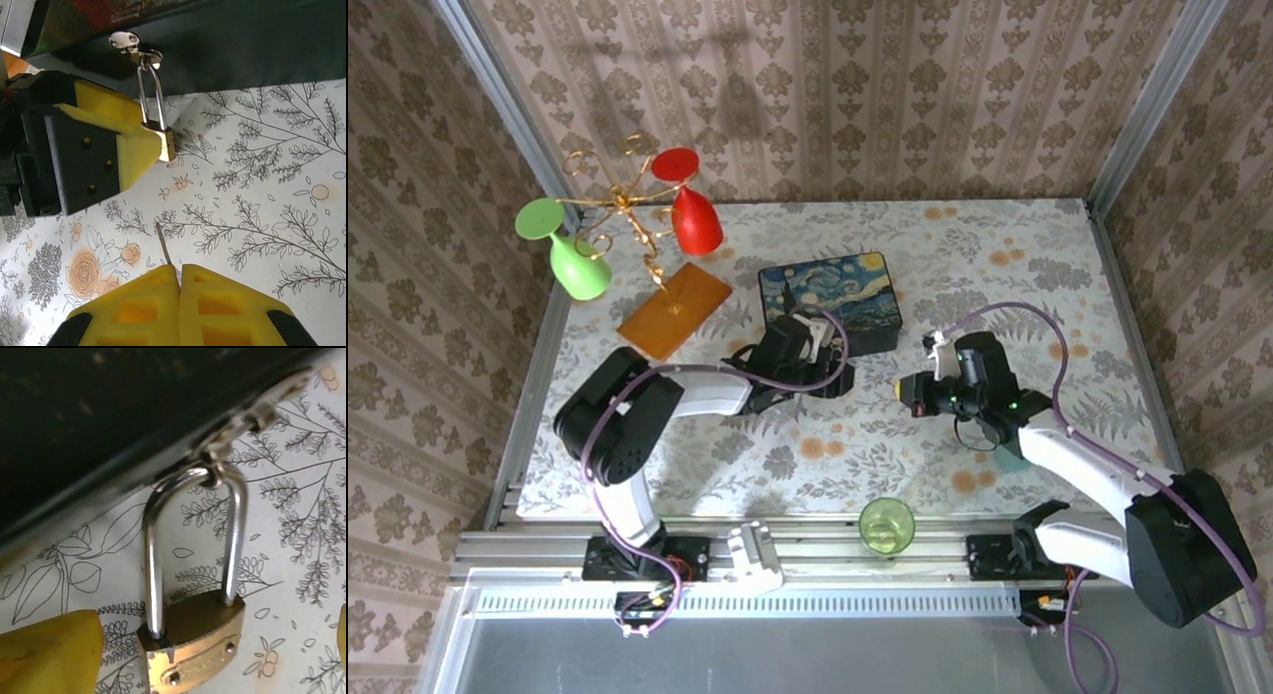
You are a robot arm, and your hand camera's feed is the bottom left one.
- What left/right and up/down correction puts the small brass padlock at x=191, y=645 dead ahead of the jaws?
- 0.7 cm left / 0.3 cm down
